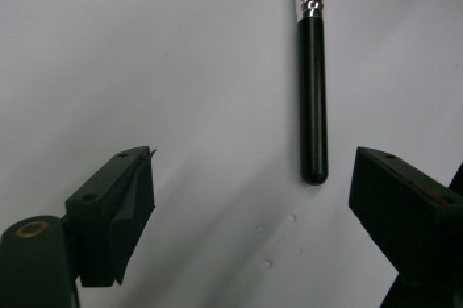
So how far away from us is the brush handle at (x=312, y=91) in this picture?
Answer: 12.5 centimetres.
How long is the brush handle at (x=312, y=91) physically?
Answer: 7.5 centimetres.
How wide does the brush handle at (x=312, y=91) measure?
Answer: 1.1 centimetres.
